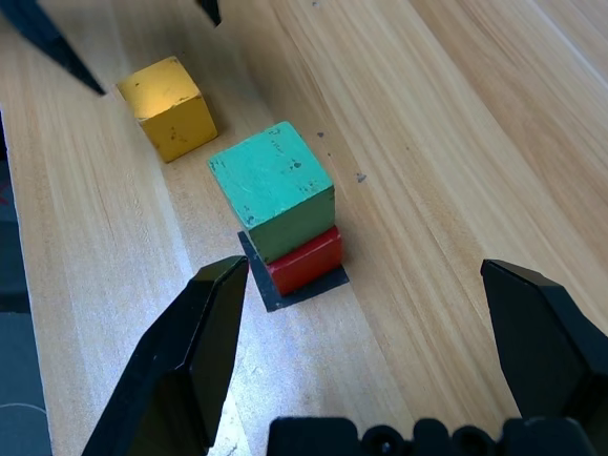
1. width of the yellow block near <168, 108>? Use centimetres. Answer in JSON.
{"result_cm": 4.0}
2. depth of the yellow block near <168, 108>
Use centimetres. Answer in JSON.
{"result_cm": 24.3}
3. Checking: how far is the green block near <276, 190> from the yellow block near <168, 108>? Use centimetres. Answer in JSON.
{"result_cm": 11.5}
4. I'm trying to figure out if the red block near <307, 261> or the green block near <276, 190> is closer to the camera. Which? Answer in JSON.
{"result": "green block"}
